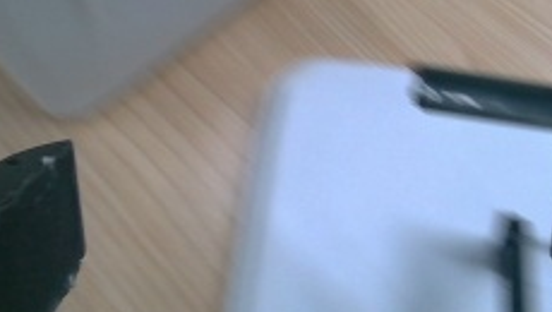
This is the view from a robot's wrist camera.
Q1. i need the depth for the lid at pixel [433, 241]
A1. About 20.8 centimeters.

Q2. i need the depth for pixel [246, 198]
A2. About 21.1 centimeters.

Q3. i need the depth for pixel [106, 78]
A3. About 20.2 centimeters.

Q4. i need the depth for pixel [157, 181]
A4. About 20.9 centimeters.

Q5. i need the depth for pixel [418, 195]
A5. About 21.4 centimeters.

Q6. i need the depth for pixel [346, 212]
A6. About 20.9 centimeters.

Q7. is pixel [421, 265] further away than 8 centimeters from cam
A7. Yes.

